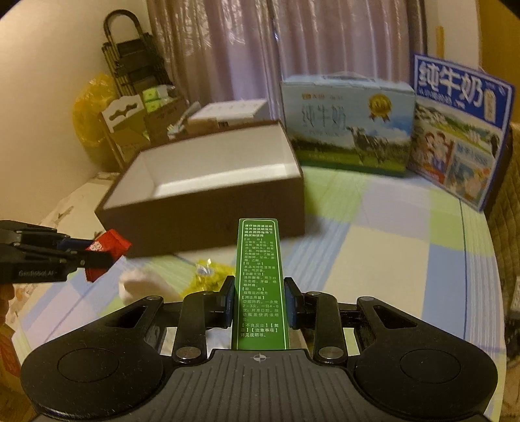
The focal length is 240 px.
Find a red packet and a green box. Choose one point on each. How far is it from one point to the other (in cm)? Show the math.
Red packet: at (110, 242), depth ≈ 22.9 cm
Green box: at (260, 327), depth ≈ 10.8 cm
Offset across the image ≈ 16.5 cm
Depth offset = 22.9 - 10.8 = 12.1 cm
Total distance = √(offset across the image² + depth offset²) = √(16.5² + 12.1²) = 20.5 cm
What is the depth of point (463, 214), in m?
0.363
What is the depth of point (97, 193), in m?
1.258
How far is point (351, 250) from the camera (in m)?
0.359
